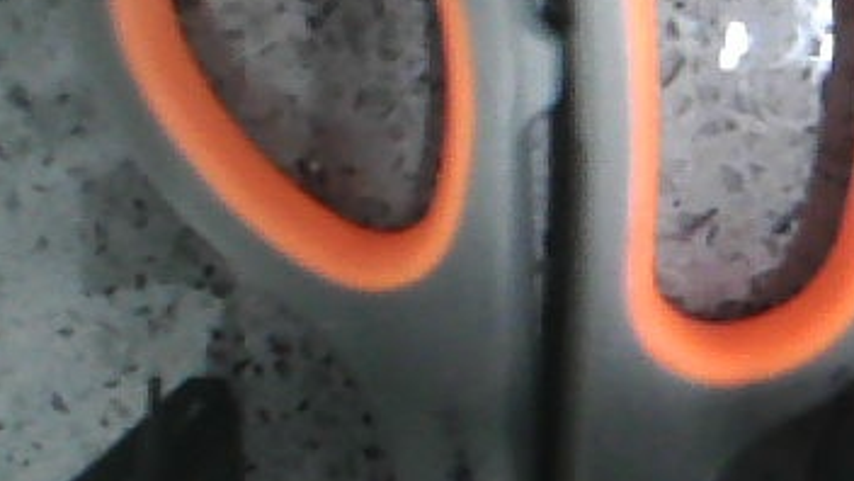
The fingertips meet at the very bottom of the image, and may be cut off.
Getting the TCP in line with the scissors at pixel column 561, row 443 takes 0.1 inches right and 0.0 inches up.
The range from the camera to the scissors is 4.7 inches.
